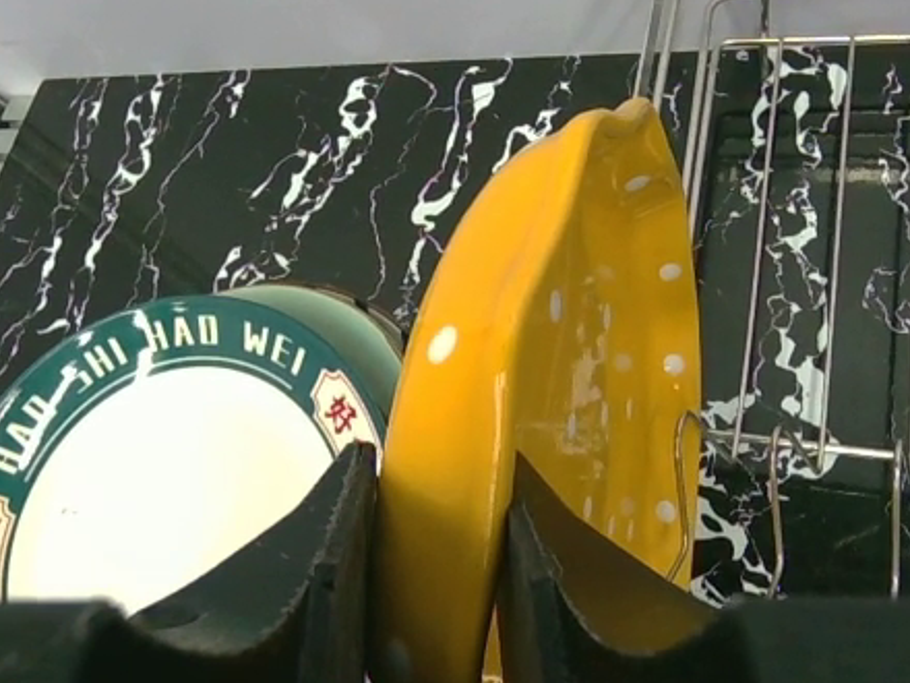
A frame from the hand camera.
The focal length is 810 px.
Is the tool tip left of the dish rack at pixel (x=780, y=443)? Yep.
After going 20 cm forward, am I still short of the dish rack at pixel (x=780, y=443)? Nope.
